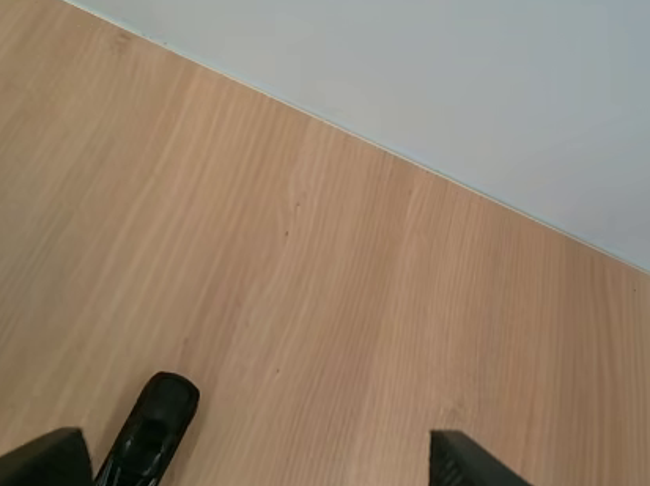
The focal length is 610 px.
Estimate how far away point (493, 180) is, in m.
0.439
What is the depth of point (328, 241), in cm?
38.7
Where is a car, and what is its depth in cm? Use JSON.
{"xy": [148, 442], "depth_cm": 28.3}
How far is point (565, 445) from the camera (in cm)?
39.1
